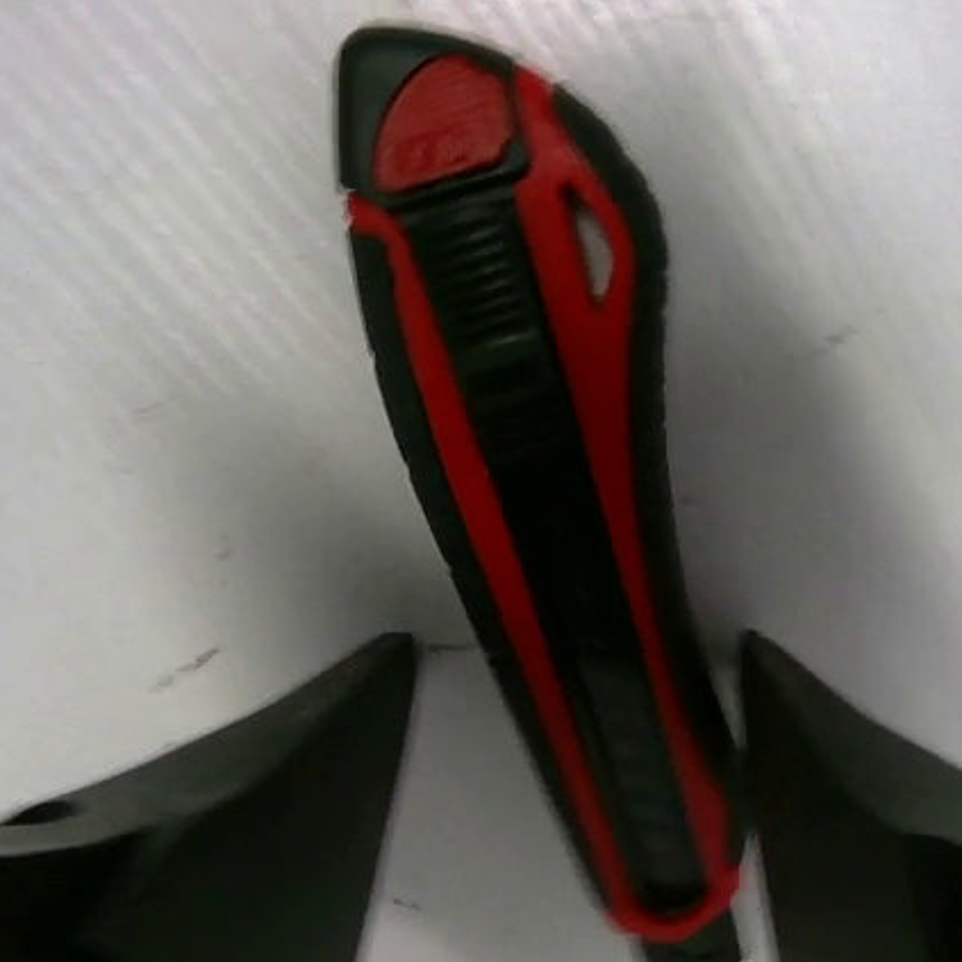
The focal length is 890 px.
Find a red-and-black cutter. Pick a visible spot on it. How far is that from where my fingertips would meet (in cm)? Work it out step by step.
Where the fingertips would meet: pixel (574, 656), depth ≈ 14.9 cm
Red-and-black cutter: pixel (517, 351), depth ≈ 11.0 cm
Forward = object depth − fingertip depth = 11.0 − 14.9 = -3.9 cm
Right of the fingertips ≈ -0.5 cm
Down from the fingertips ≈ -4.2 cm
Straight-line distance = √(forward² + right² + down²) = √((-3.9)² + (-0.5)² + (-4.2)²) = 5.8 cm
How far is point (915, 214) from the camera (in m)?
0.119
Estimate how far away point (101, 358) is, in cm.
12.7
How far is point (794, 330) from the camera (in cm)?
12.6
